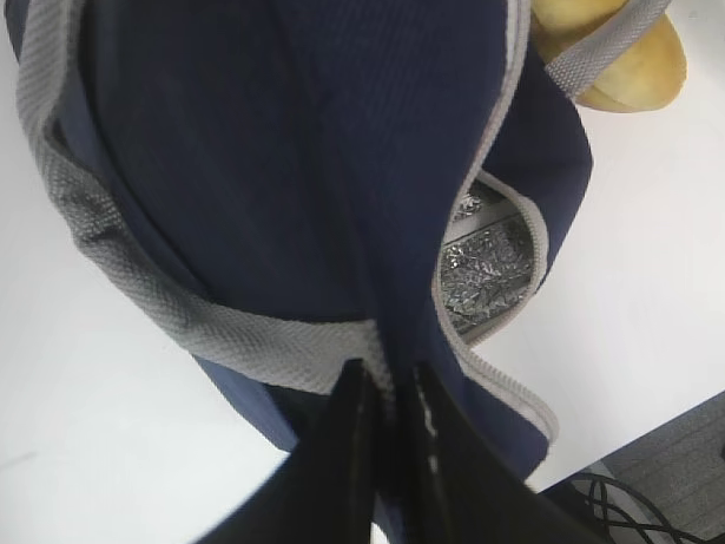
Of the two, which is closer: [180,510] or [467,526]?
[467,526]

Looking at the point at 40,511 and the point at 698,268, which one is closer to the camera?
the point at 40,511

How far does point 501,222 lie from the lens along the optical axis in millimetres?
289

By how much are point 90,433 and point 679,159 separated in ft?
1.203

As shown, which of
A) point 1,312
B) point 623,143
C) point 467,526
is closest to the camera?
point 467,526

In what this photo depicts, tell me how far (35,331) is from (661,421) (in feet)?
1.206

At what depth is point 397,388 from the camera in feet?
0.337

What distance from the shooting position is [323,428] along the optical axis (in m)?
0.090

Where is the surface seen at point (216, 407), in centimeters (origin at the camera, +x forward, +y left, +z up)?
(30.7, 7.6, -7.0)

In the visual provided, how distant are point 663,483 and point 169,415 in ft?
4.416

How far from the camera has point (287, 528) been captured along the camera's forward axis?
0.066 m

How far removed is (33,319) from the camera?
0.281m

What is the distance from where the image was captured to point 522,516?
0.224 ft

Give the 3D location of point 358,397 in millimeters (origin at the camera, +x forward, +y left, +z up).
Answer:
(99, 1, -21)

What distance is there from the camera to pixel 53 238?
27.8cm

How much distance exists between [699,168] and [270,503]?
14.75 inches

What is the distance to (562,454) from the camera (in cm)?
36.3

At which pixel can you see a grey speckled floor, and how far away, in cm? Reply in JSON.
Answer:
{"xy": [686, 458], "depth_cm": 133.3}
